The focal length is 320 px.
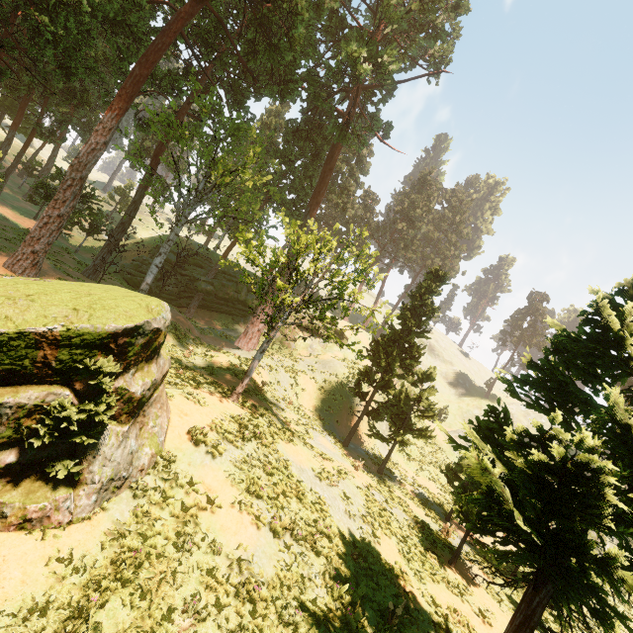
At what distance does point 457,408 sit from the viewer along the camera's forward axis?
5891 cm

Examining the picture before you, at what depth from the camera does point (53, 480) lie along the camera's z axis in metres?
7.15

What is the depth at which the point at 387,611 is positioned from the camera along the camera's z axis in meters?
10.3

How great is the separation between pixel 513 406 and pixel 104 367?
241 feet

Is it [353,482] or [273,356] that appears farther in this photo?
[273,356]

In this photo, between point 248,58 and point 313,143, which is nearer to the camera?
point 248,58

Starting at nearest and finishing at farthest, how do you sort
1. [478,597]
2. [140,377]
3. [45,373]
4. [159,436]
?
[45,373] < [140,377] < [159,436] < [478,597]

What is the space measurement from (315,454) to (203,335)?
1994 cm

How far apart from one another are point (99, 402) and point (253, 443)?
7.13m

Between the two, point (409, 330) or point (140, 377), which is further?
point (409, 330)

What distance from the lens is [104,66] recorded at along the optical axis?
39.1m

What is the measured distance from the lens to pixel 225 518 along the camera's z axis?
941 centimetres

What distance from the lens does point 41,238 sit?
58.7ft

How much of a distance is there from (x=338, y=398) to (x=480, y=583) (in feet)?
53.0

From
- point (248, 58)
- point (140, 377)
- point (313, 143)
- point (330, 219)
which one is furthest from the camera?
point (330, 219)

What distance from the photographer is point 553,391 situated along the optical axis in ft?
28.6

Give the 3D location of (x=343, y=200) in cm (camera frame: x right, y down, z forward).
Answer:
(393, -1679, 4572)

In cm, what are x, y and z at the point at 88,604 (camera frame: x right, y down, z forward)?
(-435, 550, 604)

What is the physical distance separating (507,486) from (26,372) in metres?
10.3

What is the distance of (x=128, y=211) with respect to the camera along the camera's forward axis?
88.8ft

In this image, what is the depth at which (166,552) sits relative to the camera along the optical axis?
25.4 ft

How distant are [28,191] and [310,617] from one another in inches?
2468

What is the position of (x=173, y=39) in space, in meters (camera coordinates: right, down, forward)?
(-8.88, -17.23, 19.66)
